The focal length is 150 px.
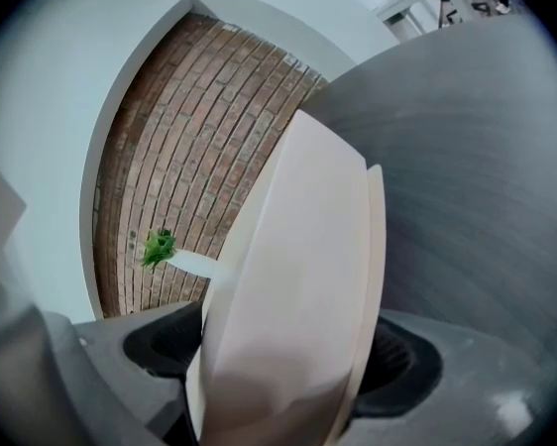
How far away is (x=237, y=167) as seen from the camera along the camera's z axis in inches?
23.92

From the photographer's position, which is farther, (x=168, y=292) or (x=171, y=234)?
(x=168, y=292)

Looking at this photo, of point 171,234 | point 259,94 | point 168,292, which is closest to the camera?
point 259,94

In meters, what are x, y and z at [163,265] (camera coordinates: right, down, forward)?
(-0.619, 0.222, 0.656)

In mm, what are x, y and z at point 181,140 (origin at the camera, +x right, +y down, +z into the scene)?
(-391, -345, 503)

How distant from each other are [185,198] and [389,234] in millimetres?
704

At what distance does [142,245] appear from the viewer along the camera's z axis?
58.9 cm

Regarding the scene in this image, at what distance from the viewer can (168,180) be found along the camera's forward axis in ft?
1.778

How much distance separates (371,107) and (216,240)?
0.732 meters

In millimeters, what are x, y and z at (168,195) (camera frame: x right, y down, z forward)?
(-480, -125, 562)

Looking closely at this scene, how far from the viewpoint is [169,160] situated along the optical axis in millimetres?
515

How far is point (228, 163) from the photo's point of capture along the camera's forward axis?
592 millimetres

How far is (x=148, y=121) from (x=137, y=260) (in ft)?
2.264

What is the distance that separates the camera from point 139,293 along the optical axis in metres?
0.666

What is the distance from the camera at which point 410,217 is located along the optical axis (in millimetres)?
93

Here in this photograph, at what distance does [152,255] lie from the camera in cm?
38.5

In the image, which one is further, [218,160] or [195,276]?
[195,276]

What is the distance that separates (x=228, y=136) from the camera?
553mm

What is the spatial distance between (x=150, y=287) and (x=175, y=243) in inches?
15.52

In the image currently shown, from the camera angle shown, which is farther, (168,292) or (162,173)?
(168,292)

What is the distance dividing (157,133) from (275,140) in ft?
1.655

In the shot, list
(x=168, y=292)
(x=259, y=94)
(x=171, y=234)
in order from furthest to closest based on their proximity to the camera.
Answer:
(x=168, y=292) > (x=171, y=234) > (x=259, y=94)

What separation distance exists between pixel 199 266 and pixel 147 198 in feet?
1.360
